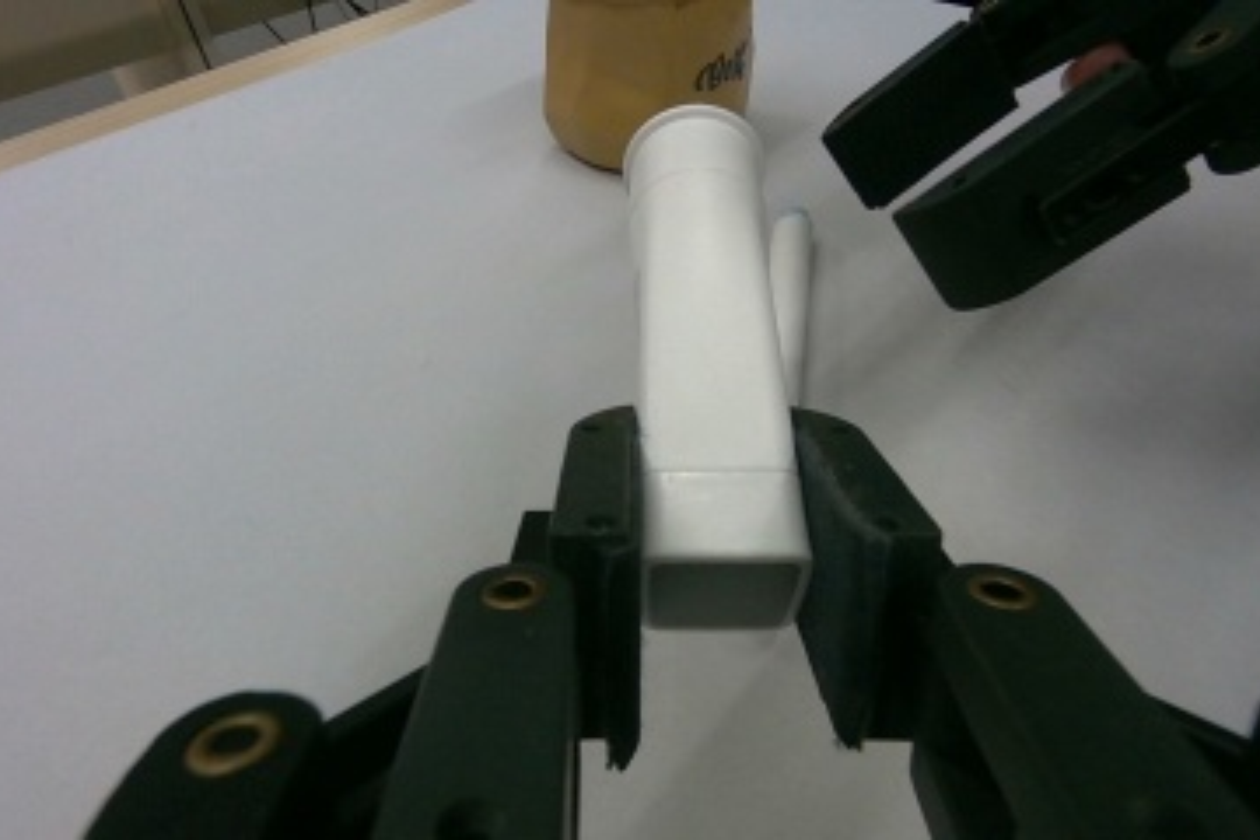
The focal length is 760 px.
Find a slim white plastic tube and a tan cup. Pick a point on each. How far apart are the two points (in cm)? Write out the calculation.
Slim white plastic tube: pixel (726, 554), depth ≈ 7.9 cm
Tan cup: pixel (645, 57), depth ≈ 25.9 cm
Gap in the image plane ≈ 13.9 cm
Depth gap = 25.9 - 7.9 = 18.0 cm
Distance = √(gap in the image plane² + depth gap²) = √(13.9² + 18.0²) = 22.7 cm
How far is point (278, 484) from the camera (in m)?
0.191
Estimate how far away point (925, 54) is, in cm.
17.2
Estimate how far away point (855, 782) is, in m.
0.137
